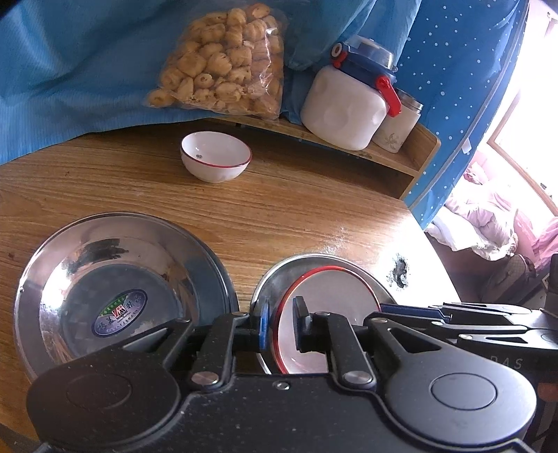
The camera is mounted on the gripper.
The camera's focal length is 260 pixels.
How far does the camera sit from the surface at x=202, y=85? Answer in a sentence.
By my estimate, the surface at x=202, y=85 is 24.6 cm from the camera.
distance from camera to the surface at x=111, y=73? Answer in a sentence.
The depth of the surface at x=111, y=73 is 26.3 cm.
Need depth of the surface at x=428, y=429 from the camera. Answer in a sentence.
The camera is separated from the surface at x=428, y=429 by 3.5 cm.
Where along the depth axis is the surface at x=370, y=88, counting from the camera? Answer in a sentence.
The surface at x=370, y=88 sits 27.6 cm from the camera.
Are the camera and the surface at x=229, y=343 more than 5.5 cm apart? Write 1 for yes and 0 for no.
1
